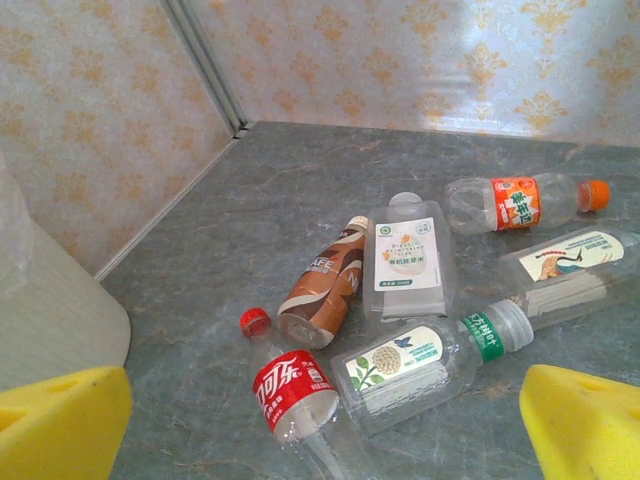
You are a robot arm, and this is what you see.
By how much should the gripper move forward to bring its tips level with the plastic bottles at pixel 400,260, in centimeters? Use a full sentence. The plastic bottles at pixel 400,260 lies ahead of the gripper tips, along the gripper axis, by 26.2 cm.
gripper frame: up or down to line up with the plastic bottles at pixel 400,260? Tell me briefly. The gripper should go down.
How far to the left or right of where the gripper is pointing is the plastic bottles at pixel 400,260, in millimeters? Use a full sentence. For the fingers to line up with the plastic bottles at pixel 400,260, the hand should shift 74 mm to the right.
